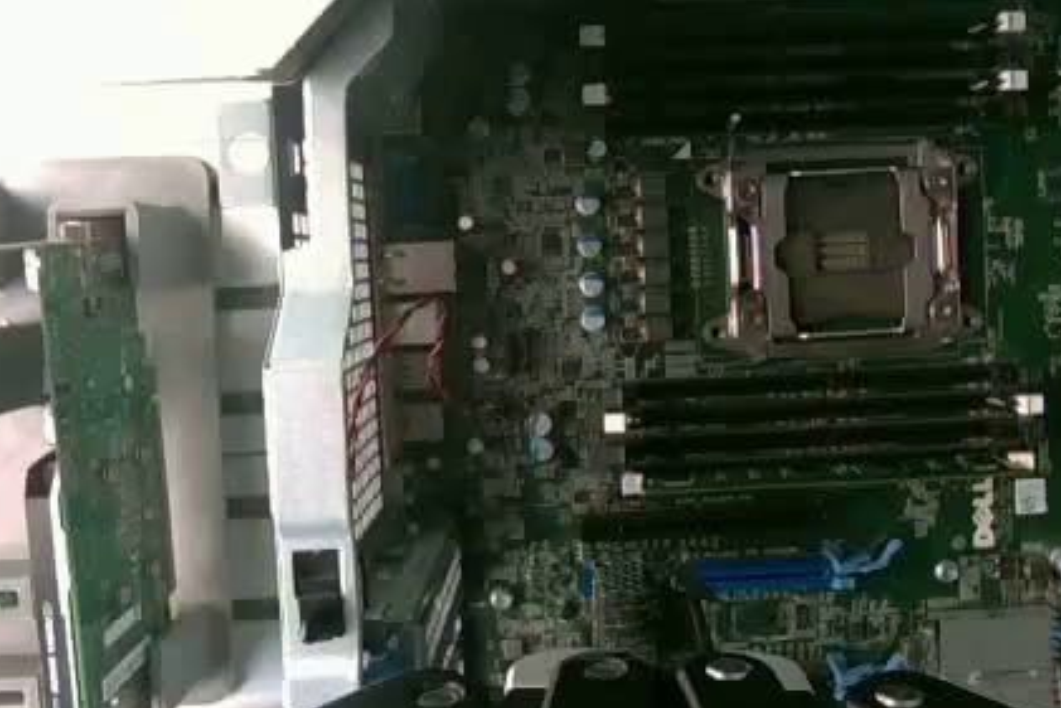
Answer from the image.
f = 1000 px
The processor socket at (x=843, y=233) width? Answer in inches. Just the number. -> 3.3
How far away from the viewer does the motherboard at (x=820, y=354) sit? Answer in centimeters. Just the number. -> 36.0
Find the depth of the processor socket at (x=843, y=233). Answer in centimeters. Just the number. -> 35.9
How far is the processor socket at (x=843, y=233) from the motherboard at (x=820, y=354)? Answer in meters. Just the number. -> 0.045
